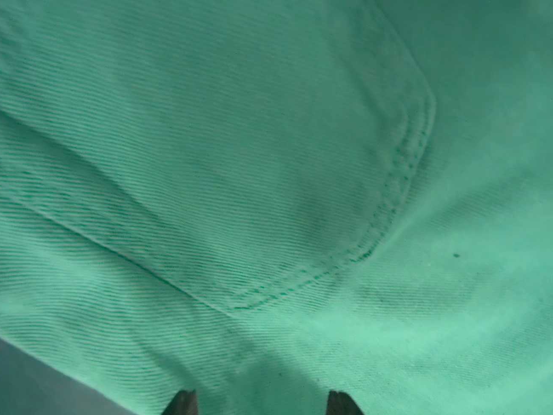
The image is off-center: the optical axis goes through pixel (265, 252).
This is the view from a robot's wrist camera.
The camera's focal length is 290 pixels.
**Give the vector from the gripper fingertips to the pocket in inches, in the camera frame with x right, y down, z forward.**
(-0.7, -3.5, 0.4)

